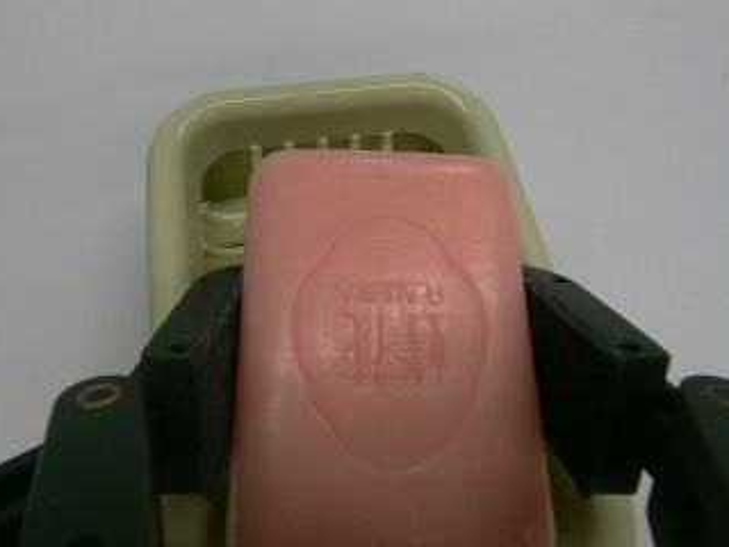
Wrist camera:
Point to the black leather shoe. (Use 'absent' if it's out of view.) absent
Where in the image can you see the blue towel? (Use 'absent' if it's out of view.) absent
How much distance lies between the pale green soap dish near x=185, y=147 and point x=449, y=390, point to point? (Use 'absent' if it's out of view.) 8.2 cm
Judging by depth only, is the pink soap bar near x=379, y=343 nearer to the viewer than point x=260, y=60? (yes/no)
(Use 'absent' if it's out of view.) Yes
